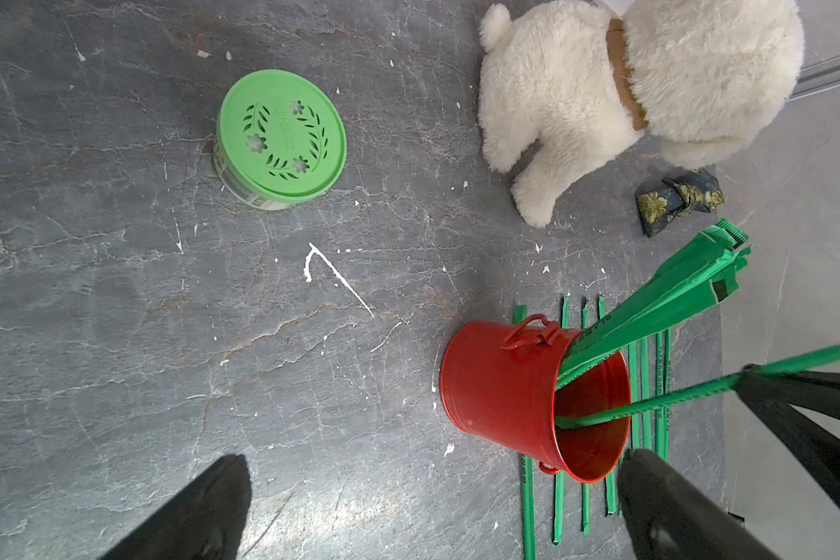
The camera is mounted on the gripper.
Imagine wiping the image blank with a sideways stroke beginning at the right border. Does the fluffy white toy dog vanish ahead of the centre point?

Yes

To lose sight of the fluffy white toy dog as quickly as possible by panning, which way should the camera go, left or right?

Left

